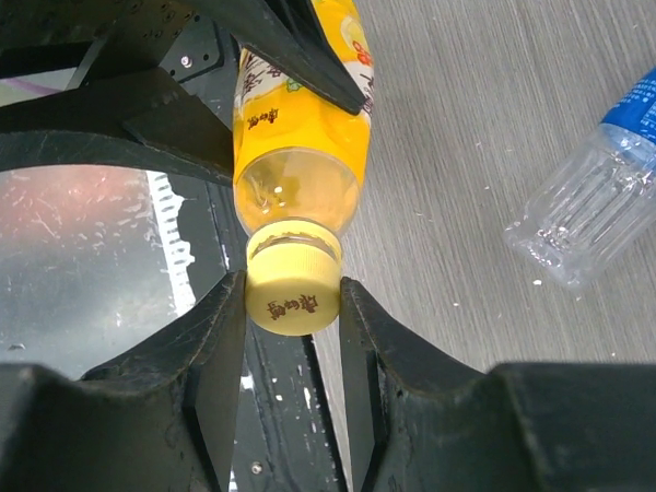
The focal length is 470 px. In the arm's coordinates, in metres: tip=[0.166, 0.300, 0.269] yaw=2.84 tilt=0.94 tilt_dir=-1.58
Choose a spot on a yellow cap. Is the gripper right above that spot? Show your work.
Yellow cap: at (294, 270)
Going straight down, the gripper lands at: (292, 284)
Gap right in the image ~ 0.007 m
Gap up in the image ~ 0.005 m
Image right, in the arm's axes = (cos(yaw), sin(yaw)) = (cos(2.84), sin(2.84)) = (-0.955, 0.297)
Image up, in the arm's axes = (-sin(yaw), cos(yaw)) = (-0.297, -0.955)
Move = gap right * image right + gap up * image up = 0.007 * (-0.955, 0.297) + 0.005 * (-0.297, -0.955) = (-0.008, -0.003) m
Target = tip + move = (0.166, 0.300) + (-0.008, -0.003) = (0.158, 0.297) m
Length of the move = sqrt((-0.008)**2 + (-0.003)**2) = 0.009 m
Lined up (within 0.02 m)? 0.009 < 0.02, so yes
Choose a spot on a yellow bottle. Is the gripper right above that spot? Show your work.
Yellow bottle: at (301, 139)
Going straight down, the gripper lands at: (292, 284)
Gap right in the image ~ -0.004 m
Gap up in the image ~ 0.049 m
Image right, in the arm's axes = (cos(yaw), sin(yaw)) = (cos(2.84), sin(2.84)) = (-0.955, 0.297)
Image up, in the arm's axes = (-sin(yaw), cos(yaw)) = (-0.297, -0.955)
Move = gap right * image right + gap up * image up = -0.004 * (-0.955, 0.297) + 0.049 * (-0.297, -0.955) = (-0.011, -0.048) m
Target = tip + move = (0.166, 0.300) + (-0.011, -0.048) = (0.155, 0.252) m
Length of the move = sqrt((-0.011)**2 + (-0.048)**2) = 0.049 m
Lined up (within 0.02 m)? 0.049 >= 0.02, so no
